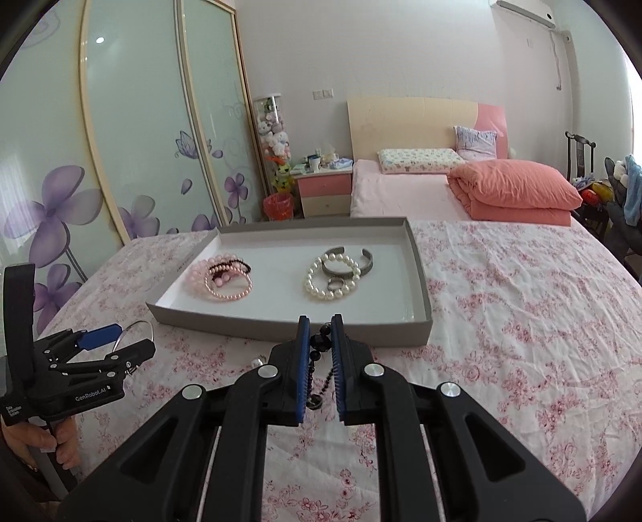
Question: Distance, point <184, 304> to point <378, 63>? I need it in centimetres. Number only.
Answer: 226.5

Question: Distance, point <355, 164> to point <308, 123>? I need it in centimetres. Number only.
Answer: 58.7

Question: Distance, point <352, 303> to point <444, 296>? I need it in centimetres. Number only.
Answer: 10.5

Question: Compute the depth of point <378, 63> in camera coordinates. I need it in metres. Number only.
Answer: 1.578

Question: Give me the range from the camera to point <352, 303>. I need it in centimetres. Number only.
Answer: 26.7

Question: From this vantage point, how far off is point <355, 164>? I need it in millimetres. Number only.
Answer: 1947

